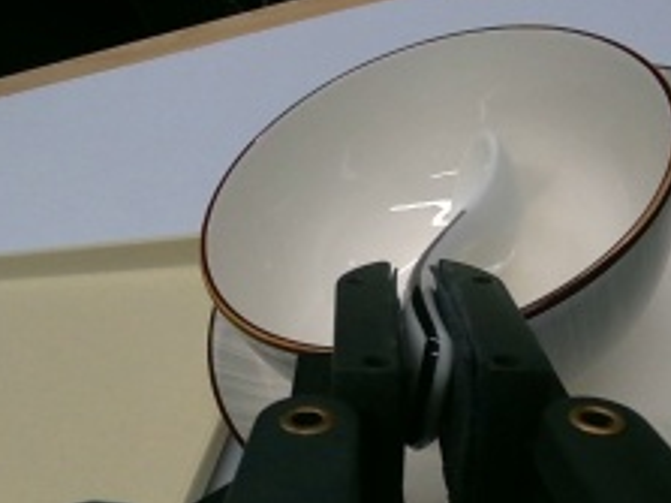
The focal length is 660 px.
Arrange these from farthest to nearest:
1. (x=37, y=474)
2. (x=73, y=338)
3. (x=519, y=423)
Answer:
(x=73, y=338)
(x=37, y=474)
(x=519, y=423)

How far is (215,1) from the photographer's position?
151.6 cm

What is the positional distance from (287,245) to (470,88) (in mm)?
70

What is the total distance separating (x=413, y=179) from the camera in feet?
0.644

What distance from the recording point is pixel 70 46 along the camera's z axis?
140.0 centimetres

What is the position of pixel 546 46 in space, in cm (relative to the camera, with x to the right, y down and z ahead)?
(5.6, -5.4, 17.5)

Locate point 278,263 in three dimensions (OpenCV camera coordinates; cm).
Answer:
(-1.5, 0.3, 17.8)

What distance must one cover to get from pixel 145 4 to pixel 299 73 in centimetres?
120.3

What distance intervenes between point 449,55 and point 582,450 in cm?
15.0

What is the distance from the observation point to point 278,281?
0.570 ft

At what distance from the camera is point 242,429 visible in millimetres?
172

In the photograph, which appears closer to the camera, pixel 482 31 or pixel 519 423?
pixel 519 423

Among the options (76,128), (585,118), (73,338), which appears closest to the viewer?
(585,118)

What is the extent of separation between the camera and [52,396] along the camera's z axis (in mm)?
261

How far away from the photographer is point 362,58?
0.376m

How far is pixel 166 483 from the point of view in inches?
8.18

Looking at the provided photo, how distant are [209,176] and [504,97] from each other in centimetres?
19.5

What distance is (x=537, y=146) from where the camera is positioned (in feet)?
0.592

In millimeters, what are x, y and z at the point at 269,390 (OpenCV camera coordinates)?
(-19, 41, 190)

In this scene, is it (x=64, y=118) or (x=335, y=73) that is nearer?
(x=335, y=73)

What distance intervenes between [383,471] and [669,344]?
0.125m

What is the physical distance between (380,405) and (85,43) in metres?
1.512

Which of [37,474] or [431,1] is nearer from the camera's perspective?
[37,474]
